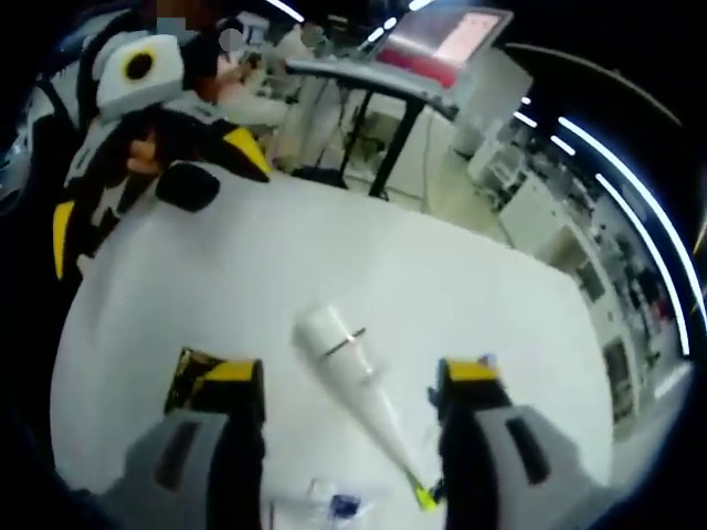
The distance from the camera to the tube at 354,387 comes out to 170 millimeters.
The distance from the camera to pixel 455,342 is 231 millimeters.
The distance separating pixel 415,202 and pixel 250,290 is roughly 1901 millimeters.
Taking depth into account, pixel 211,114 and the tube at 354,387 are 250 millimeters apart.
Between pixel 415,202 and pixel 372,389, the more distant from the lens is pixel 415,202.
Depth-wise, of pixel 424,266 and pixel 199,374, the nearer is pixel 199,374.
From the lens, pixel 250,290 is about 196 millimeters away.
